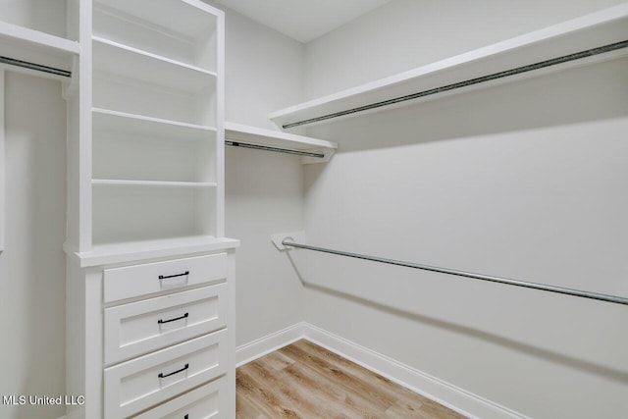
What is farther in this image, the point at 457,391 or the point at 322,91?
the point at 322,91

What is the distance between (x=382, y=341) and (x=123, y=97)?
2.12m

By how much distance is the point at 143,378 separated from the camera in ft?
4.10

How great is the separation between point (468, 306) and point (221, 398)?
1363 mm

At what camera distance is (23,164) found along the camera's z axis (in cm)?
138

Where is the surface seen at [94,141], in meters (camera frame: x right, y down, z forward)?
(-1.06, -0.33, 1.48)

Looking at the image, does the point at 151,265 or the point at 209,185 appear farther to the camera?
the point at 209,185

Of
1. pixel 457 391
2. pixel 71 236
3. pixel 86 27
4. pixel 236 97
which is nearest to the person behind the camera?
pixel 86 27

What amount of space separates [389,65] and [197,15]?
1182mm

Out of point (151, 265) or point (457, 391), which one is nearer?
point (151, 265)

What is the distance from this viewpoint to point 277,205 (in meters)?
2.37

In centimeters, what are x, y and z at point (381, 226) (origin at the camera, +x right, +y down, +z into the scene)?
(45, 11, 206)

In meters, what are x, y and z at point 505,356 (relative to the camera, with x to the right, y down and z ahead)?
(0.97, 0.75, 1.55)

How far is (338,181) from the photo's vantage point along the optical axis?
231cm

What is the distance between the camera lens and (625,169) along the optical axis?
1.24m

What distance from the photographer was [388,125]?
6.58 ft

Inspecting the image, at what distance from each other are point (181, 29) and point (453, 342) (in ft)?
7.63

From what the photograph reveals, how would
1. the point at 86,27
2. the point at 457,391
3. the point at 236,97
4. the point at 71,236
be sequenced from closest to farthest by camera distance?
the point at 86,27
the point at 71,236
the point at 457,391
the point at 236,97

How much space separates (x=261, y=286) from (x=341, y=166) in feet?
3.54

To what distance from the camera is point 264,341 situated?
2.28 meters

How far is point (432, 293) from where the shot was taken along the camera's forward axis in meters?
1.82

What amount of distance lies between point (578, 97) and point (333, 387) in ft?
6.47

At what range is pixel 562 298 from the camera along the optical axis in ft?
4.57
